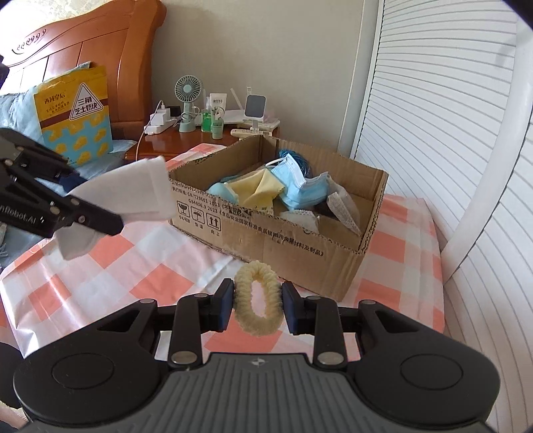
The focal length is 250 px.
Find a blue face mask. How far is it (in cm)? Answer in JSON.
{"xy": [302, 193], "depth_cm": 33.2}
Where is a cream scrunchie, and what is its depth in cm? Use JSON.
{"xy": [252, 323], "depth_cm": 12.5}
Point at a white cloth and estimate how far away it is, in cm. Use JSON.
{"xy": [136, 191], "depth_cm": 18.3}
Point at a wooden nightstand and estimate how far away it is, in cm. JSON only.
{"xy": [171, 143], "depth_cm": 73.9}
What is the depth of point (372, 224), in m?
0.249
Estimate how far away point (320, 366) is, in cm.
5.3
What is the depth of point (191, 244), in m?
0.317
